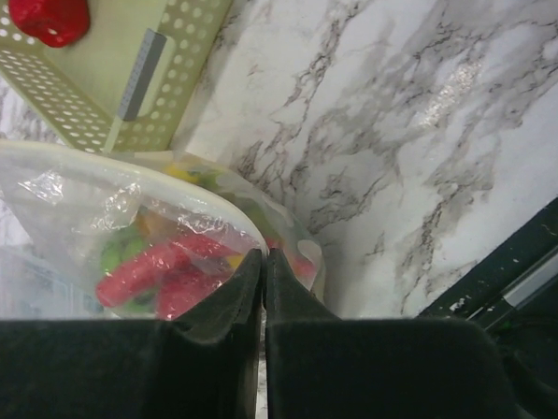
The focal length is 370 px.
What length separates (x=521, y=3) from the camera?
0.790 ft

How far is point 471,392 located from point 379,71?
296 mm

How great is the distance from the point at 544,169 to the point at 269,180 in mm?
217

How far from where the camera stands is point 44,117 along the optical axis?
1.247ft

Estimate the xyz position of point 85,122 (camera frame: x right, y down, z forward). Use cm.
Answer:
(-21.6, -9.8, 40.9)

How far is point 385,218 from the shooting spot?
11.85 inches

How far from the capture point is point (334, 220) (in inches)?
12.74

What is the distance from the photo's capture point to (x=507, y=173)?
255 mm

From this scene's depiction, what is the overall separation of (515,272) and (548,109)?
114 mm

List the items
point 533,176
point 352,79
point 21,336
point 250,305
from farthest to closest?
point 352,79 → point 533,176 → point 250,305 → point 21,336

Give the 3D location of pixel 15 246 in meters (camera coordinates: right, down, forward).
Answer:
(-0.395, 0.055, 0.546)

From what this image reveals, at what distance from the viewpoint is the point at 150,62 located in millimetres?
303

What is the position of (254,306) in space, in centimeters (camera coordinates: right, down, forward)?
(-0.6, 2.3, 8.9)

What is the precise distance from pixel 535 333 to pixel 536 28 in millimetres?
201

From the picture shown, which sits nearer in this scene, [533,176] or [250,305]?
[250,305]

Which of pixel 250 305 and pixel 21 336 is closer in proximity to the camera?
pixel 21 336

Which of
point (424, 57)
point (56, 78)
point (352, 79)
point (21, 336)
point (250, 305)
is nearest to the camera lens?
point (21, 336)

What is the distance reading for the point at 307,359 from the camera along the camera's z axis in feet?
0.104

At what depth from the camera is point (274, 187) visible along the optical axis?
1.145 feet

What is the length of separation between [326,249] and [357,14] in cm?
19.8

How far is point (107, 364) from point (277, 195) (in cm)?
31.8

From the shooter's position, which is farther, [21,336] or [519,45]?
[519,45]

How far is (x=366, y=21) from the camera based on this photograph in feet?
0.955
